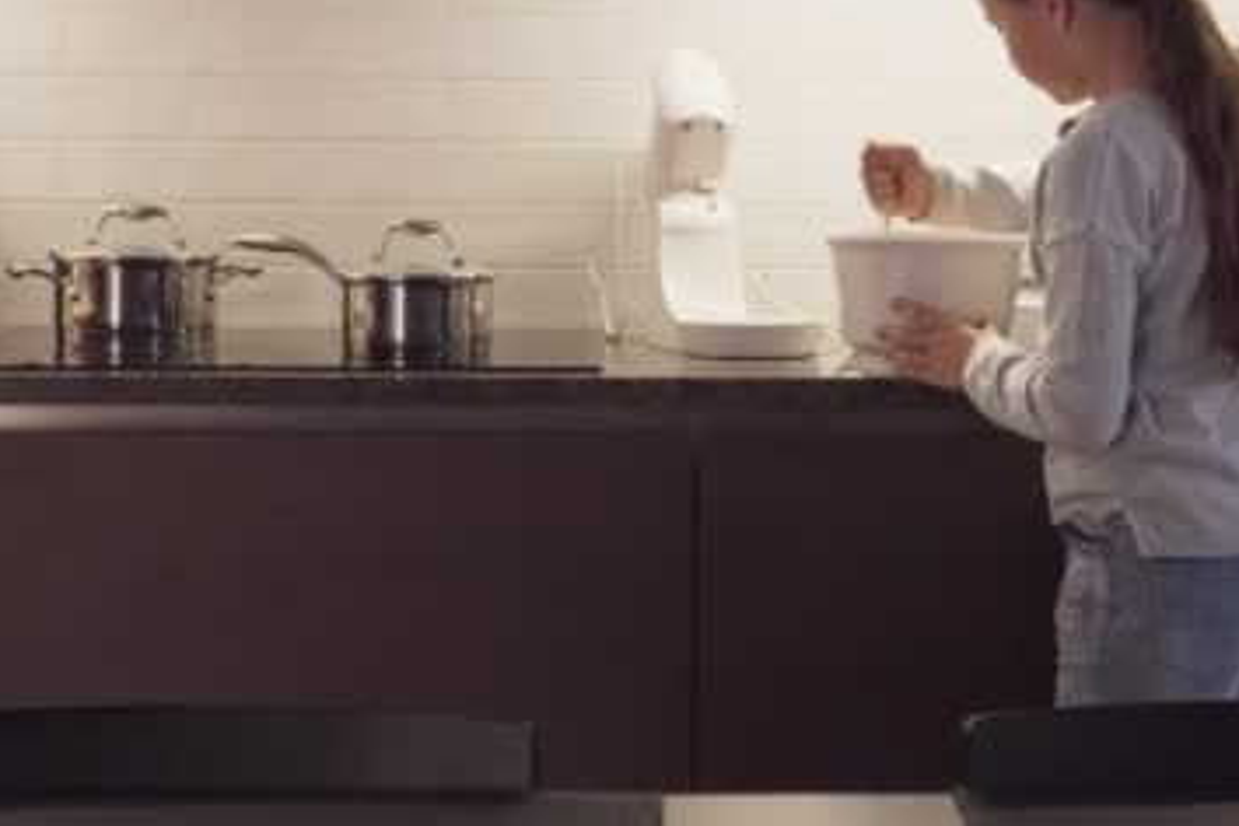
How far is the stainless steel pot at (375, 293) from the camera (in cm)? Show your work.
Edges: (228, 243), (487, 355)
Actual size: about 32.1 cm
Size in pixels = sqrt((487 - 228)^2 + (355 - 243)^2) = 282 px
Focal length: about 2640 px
Depth = focal length * actual size / size in pixels = 2640 * 32.1 / 282 = 300.5 cm
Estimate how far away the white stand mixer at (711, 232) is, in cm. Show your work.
Edges: (672, 50), (794, 360)
Actual size: about 39.1 cm
Size in pixels = sqrt((794 - 672)^2 + (360 - 50)^2) = 333 px
Depth = focal length * actual size / size in pixels = 2640 * 39.1 / 333 = 310.0 cm
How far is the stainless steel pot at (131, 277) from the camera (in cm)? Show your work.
Edges: (3, 271), (261, 271)
Actual size: about 29.6 cm
Size in pixels = 261 - 3 = 258 px
Depth = focal length * actual size / size in pixels = 2640 * 29.6 / 258 = 302.9 cm
